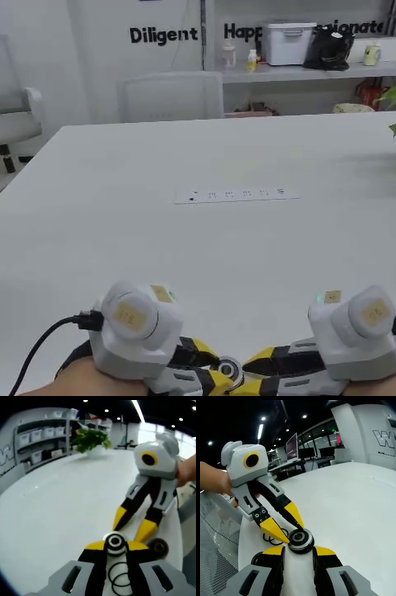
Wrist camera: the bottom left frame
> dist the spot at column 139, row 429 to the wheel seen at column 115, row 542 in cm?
Approximately 489.5 centimetres.
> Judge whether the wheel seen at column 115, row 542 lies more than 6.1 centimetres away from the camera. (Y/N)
Y.
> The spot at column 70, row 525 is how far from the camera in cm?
Approximately 17.9 centimetres.
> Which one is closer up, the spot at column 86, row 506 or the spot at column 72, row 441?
The spot at column 86, row 506.
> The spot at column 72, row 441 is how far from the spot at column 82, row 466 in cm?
Approximately 30.4 centimetres.
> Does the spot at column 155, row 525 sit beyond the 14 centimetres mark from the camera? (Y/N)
N.
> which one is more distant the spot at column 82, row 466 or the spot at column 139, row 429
The spot at column 139, row 429.
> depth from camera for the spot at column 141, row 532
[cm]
Approximately 10.8 centimetres.
